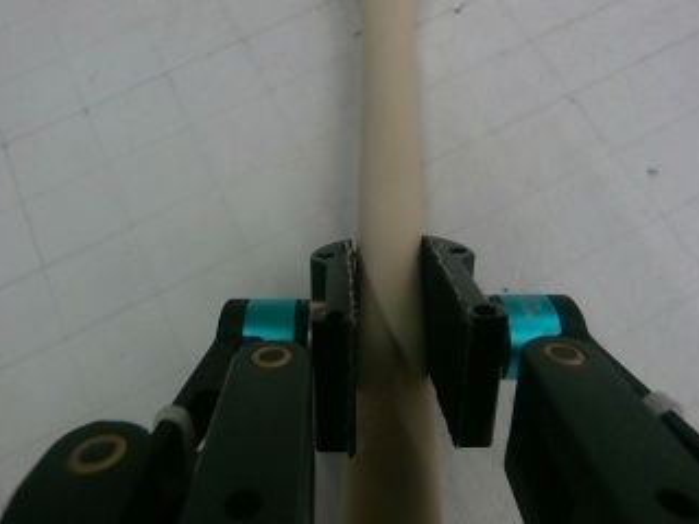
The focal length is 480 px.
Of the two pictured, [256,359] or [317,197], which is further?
[317,197]

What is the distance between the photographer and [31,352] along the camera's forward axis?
0.362 feet

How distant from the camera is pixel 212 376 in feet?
0.23

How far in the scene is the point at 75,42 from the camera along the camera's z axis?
135 mm

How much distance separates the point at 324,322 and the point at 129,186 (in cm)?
8.1

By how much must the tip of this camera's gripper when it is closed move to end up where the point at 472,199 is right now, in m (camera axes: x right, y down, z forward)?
(0.025, -0.022, 0.006)

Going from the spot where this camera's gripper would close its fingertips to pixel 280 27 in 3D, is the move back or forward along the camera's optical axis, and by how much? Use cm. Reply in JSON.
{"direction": "forward", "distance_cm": 2.2}

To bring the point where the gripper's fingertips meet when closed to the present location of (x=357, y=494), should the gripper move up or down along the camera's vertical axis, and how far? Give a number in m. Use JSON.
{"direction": "down", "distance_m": 0.031}

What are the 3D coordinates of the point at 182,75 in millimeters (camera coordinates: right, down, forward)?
(-47, -52, 131)

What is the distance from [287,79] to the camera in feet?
0.43

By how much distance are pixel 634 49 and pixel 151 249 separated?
0.14 metres

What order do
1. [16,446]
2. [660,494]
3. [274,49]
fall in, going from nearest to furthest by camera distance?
1. [660,494]
2. [16,446]
3. [274,49]

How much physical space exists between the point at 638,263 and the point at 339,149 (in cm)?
7.7

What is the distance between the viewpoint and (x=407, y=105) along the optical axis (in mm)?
108

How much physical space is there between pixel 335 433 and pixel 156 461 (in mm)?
29

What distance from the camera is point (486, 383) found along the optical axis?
7.1 cm

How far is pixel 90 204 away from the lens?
12.1 cm

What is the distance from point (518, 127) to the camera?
124 mm

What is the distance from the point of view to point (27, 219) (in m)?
0.12

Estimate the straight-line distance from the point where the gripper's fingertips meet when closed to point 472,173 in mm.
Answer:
39

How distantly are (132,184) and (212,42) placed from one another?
0.156ft

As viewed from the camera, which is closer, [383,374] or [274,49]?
[383,374]

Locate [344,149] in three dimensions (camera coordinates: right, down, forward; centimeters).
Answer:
(-0.1, -2.9, 12.3)

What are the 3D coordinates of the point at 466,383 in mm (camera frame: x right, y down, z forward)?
(17, 18, 71)

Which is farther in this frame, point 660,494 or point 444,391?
point 444,391

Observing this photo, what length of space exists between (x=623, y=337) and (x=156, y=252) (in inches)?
4.41

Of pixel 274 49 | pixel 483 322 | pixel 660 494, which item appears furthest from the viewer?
pixel 274 49
